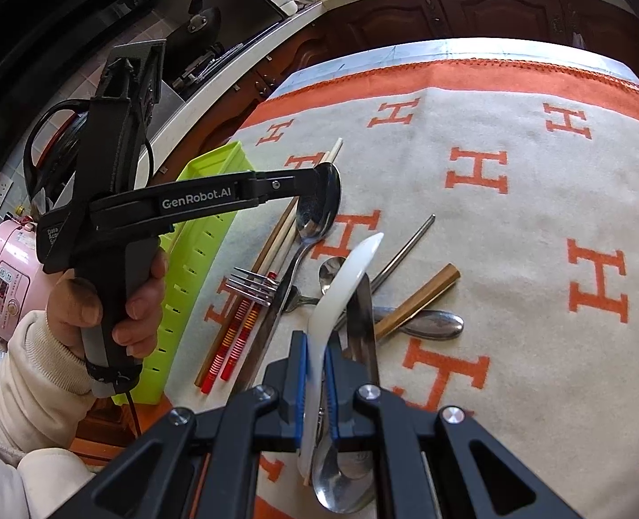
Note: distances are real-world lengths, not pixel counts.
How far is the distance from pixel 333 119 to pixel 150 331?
0.281 m

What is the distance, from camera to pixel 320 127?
0.957 ft

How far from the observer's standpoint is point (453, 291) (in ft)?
0.450

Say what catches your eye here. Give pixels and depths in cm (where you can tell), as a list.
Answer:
- white ceramic spoon (349, 273)
- knife (362, 317): 13.5 cm
- fork (253, 286): 20.8 cm
- wooden handle (420, 295): 14.0 cm
- steel straw (407, 246): 16.4 cm
- pink rice cooker (0, 273)

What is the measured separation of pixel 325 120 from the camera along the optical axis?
29.5 cm

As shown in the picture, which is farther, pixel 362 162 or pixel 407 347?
pixel 362 162

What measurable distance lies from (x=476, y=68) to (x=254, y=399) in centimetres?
36.4

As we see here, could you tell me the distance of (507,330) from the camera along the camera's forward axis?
11.2 cm

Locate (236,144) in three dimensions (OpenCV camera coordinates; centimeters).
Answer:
(-9.3, -13.0, 27.9)

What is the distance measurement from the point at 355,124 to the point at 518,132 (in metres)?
0.163

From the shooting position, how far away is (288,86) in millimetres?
446

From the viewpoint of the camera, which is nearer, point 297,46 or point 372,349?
point 372,349

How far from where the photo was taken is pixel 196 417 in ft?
0.222

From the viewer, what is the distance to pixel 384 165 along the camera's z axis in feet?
0.692

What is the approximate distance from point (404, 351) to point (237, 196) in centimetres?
11.9

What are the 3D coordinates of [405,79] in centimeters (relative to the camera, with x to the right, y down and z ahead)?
(10.4, -21.8, 26.7)

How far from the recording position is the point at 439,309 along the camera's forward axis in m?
0.136
